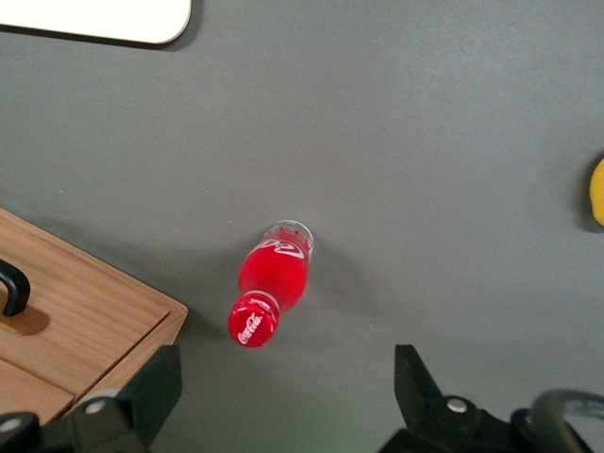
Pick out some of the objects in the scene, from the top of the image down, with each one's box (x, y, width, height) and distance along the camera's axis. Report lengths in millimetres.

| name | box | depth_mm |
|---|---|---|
| wooden drawer box | [0, 210, 187, 214] | 311 |
| red Coca-Cola bottle | [228, 221, 85, 126] | 256 |

